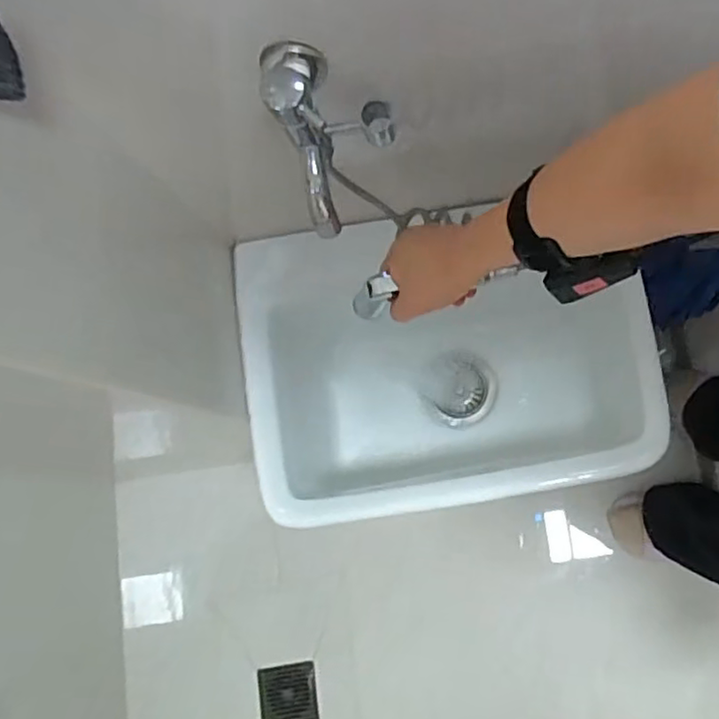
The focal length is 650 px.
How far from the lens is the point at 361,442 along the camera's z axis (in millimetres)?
966

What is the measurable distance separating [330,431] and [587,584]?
670 mm

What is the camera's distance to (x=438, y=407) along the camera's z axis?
98.3cm

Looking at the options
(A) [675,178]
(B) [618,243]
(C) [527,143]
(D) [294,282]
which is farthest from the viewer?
(D) [294,282]

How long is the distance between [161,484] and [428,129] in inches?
35.17

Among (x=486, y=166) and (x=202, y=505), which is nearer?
(x=486, y=166)

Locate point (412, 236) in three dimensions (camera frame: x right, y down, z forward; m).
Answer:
(0.048, -0.102, 0.545)

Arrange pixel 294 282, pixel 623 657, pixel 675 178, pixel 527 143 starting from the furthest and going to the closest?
1. pixel 623 657
2. pixel 294 282
3. pixel 527 143
4. pixel 675 178

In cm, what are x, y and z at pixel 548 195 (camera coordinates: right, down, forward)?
(12.1, -10.3, 39.7)

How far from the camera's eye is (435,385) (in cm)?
98.4

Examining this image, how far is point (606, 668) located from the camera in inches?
51.15

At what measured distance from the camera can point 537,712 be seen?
129.9 cm

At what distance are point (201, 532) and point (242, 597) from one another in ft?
0.468

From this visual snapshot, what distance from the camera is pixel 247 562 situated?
127.2 cm

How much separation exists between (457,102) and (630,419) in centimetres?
54.8

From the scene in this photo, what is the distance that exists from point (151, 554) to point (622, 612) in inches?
35.88

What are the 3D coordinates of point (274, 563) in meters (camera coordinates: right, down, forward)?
(-0.145, 0.382, 1.268)

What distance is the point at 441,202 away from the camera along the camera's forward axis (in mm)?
761

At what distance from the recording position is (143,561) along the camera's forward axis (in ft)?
4.277

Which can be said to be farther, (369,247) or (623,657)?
(623,657)

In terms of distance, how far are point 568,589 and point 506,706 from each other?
27.4 centimetres

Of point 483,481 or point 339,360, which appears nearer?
point 483,481

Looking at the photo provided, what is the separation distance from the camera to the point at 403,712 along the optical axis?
4.231 feet
